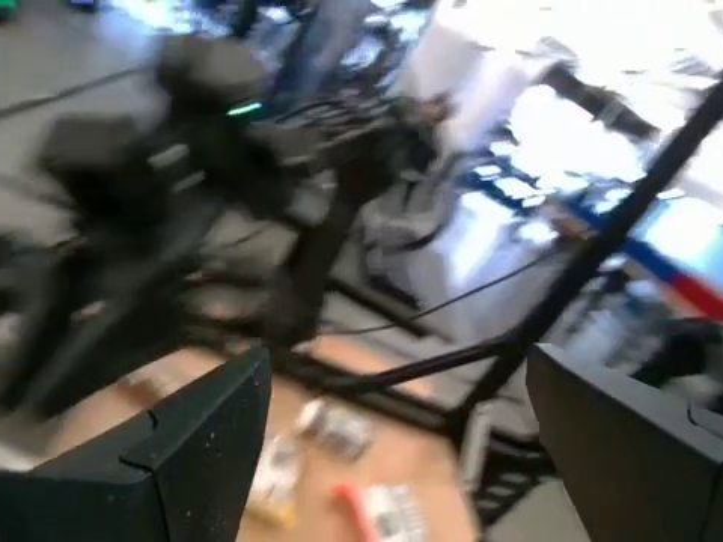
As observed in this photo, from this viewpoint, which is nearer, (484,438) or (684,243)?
(484,438)

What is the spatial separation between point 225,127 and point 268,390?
216 millimetres

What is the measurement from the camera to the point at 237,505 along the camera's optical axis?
3.35 inches

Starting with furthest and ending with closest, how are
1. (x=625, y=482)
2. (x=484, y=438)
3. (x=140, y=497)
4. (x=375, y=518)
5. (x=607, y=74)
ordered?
(x=607, y=74) → (x=484, y=438) → (x=375, y=518) → (x=625, y=482) → (x=140, y=497)

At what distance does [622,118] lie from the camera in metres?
4.48

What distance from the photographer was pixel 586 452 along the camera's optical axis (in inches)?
3.34

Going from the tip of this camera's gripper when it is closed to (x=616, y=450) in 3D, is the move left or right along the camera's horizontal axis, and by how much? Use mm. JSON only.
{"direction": "right", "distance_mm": 32}

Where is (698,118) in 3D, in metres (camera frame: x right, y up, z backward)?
(0.449, 0.204, -0.658)

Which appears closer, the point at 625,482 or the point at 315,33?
the point at 625,482

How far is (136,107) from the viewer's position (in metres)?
3.78

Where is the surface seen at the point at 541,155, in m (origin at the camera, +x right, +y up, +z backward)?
(1.687, 1.082, -4.622)

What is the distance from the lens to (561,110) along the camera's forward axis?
4556 mm

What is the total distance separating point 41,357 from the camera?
22.7 centimetres

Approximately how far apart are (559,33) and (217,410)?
5154 mm

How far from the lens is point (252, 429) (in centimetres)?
9.1

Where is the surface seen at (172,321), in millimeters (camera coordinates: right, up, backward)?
(-100, -27, -256)

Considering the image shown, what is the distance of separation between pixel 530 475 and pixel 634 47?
4.47 meters

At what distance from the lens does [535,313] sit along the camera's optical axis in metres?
0.80

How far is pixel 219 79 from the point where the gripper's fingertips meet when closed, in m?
0.22

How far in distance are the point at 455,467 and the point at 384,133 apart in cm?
59.2

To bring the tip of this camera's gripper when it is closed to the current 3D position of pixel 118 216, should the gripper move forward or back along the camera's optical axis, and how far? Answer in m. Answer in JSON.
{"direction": "forward", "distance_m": 0.148}

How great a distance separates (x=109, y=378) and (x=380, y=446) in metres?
0.61

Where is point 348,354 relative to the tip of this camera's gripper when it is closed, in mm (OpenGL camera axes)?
(-33, -141, -831)

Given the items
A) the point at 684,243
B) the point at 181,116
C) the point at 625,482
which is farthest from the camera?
the point at 684,243

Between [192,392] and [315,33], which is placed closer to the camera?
[192,392]

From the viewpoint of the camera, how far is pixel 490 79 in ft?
15.00

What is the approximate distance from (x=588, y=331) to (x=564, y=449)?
4.48 metres
